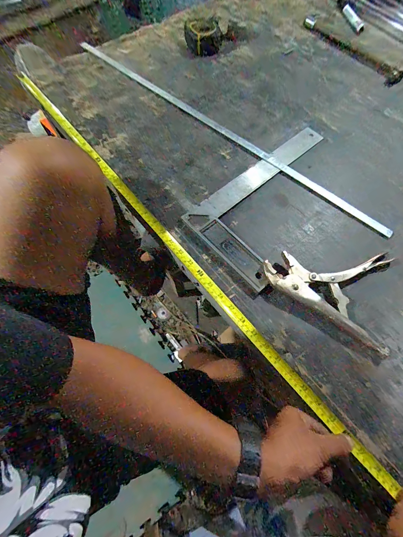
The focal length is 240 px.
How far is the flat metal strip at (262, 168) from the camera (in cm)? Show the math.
Edges: (200, 215), (317, 132)
Actual span across the view ≈ 26.8 cm
Apparent span = √((317 − 200)² + (215 − 132)²) = 143 px
Distance from the camera = focal length × actual span ÷ apparent span = 240 × 26.8 ÷ 143 = 45.0 cm
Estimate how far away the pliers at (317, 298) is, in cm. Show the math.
Edges: (263, 261), (392, 261)
Actual span across the view ≈ 20.0 cm
Apparent span = 392 − 263 = 129 px
Distance from the camera = focal length × actual span ÷ apparent span = 240 × 20.0 ÷ 129 = 37.2 cm
